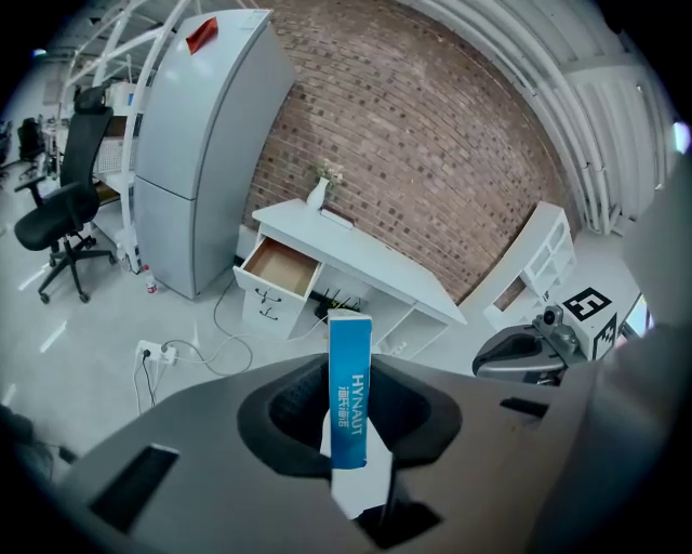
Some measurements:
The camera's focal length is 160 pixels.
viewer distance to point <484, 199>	107.1 centimeters
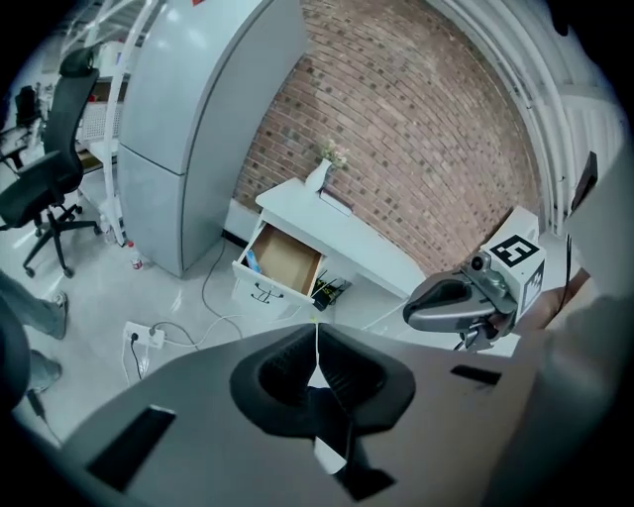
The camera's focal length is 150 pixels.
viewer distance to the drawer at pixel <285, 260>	71.3 centimeters
